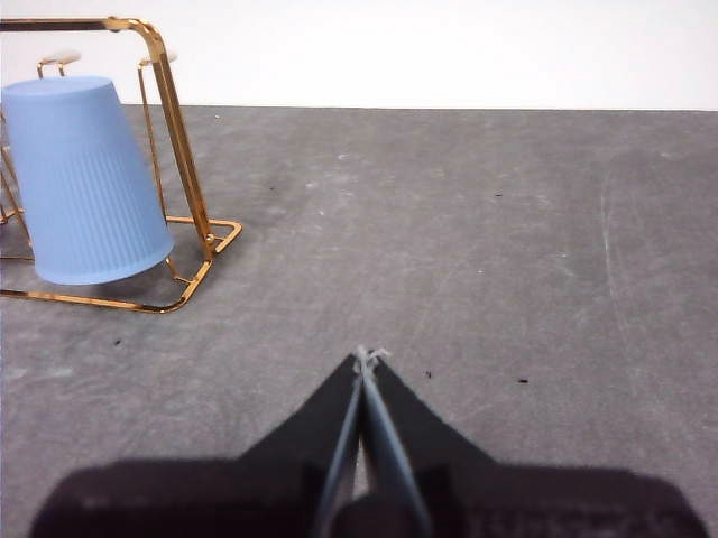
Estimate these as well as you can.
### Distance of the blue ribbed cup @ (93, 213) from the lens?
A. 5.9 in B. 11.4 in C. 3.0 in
B.

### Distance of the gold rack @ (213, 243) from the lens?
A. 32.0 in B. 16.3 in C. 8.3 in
B.

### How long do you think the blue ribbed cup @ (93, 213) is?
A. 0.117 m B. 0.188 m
A.

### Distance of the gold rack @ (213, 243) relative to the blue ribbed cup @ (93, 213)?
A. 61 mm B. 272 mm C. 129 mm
C.

